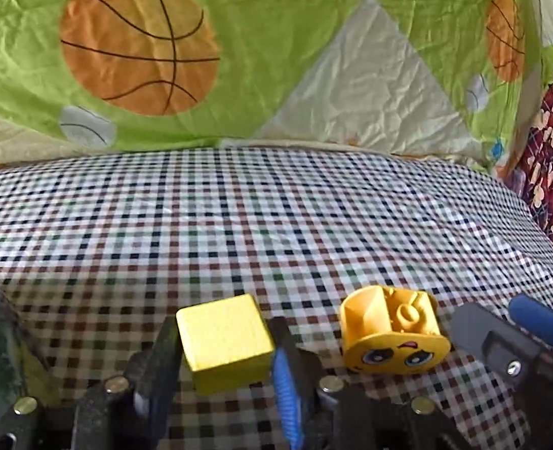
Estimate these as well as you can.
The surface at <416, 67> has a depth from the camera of 343 mm.
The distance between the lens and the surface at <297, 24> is 273 mm.
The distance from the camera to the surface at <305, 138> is 378 mm.
